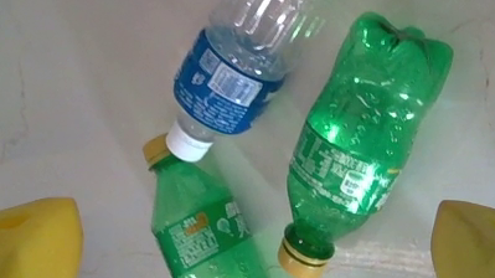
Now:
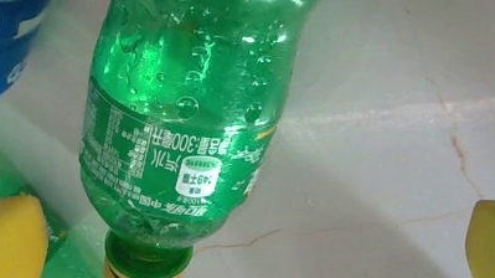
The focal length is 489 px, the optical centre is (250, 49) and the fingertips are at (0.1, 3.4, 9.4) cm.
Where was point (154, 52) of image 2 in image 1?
[343, 112]
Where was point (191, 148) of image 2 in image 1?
[353, 166]
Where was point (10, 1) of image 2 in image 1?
[269, 81]
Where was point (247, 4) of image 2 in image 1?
[394, 97]
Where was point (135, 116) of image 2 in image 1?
[328, 143]
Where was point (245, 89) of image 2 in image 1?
[385, 141]
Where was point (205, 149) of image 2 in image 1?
[360, 168]
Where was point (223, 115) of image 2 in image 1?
[372, 152]
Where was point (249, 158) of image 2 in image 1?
[382, 182]
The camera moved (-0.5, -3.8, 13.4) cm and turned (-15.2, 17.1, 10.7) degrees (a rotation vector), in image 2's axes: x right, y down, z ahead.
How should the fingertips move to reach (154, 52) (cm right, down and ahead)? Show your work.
Match in image 1: (343, 112)
Lens distortion: small
Corrected for the turn = (343, 112) rotated by (15.2, -17.1, -10.7) degrees = (194, -23)
Parallax in y = -23 - 52 = -75 px
Pixels from centre = -23 - 49 = -72 px
Depth = (focal length · move down - pixels from centre · move ahead) / parallax = (489 · (-3.8) - (-72) · 13.4) / (-75) = (-1858.2 - (-964.8)) / (-75) = -893.4 / (-75) = 11.9 cm
Right of the camera = (x - centre x) · depth / focal length = (154 - 250) · 11.9 / 489 = -2.3 cm
Down from the camera = (y - centre y) · depth / focal length = (52 - 49) · 11.9 / 489 = 0.1 cm
Offset = (right, down, depth) - fingertips = (-2.3, 0.1, 11.9) - (0.1, 3.4, 9.4) = (-2.4, -3.3, 2.5) cm
Between the fingers? no
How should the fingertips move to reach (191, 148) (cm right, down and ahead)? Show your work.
Match in image 1: (353, 166)
Lens distortion: small
Corrected for the turn = (353, 166) rotated by (15.2, -17.1, -10.7) degrees = (212, 26)
Parallax in y = 26 - 148 = -122 px
Pixels from centre = 26 - 49 = -23 px
Depth = (focal length · move down - pixels from centre · move ahead) / parallax = (489 · (-3.8) - (-23) · 13.4) / (-122) = (-1858.2 - (-308.2)) / (-122) = -1550 / (-122) = 12.7 cm
Right of the camera = (x - centre x) · depth / focal length = (191 - 250) · 12.7 / 489 = -1.5 cm
Down from the camera = (y - centre y) · depth / focal length = (148 - 49) · 12.7 / 489 = 2.6 cm
Offset = (right, down, depth) - fingertips = (-1.5, 2.6, 12.7) - (0.1, 3.4, 9.4) = (-1.6, -0.8, 3.3) cm
Between the fingers? no
